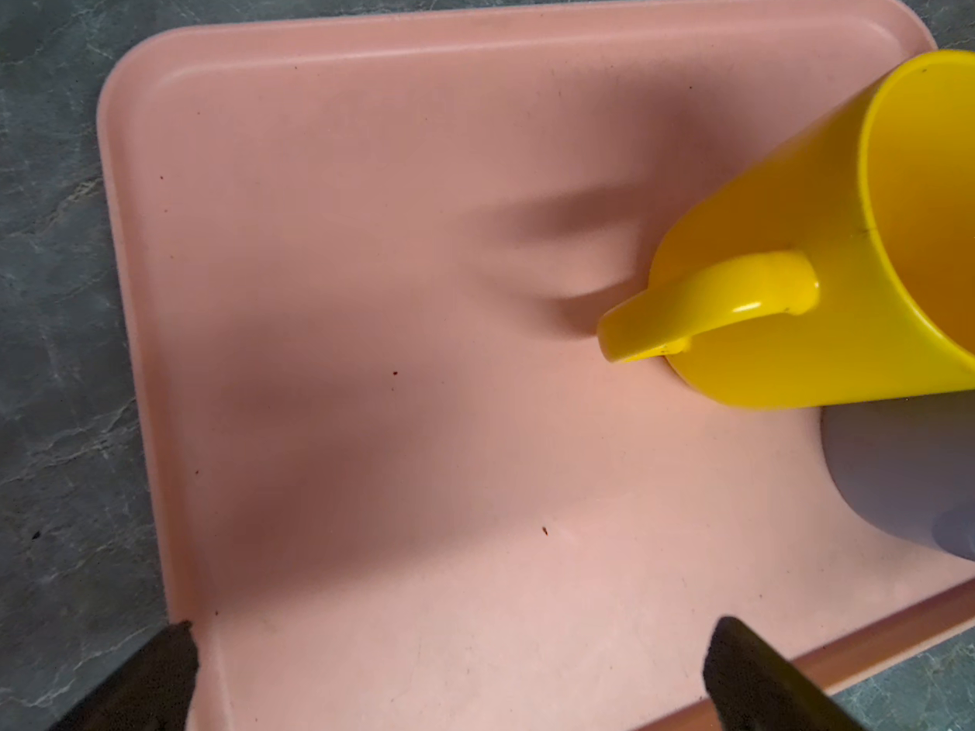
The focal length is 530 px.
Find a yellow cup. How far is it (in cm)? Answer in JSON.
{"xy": [862, 247], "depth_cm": 12.1}
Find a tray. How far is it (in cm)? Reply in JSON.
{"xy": [469, 525], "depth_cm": 18.7}
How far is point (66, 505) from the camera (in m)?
0.165
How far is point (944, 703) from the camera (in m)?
0.218
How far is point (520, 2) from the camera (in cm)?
23.4
